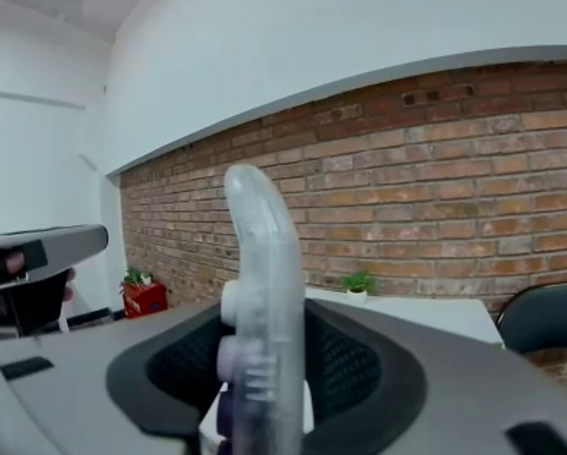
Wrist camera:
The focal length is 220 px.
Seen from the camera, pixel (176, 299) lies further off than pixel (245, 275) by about 126.3 centimetres.
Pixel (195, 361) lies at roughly 8.0 centimetres from the camera.
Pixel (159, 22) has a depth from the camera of 94.4 centimetres.
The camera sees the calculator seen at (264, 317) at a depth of 9.3 centimetres.
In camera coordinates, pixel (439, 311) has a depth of 55.0 centimetres.
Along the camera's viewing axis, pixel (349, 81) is 53.3 centimetres out.
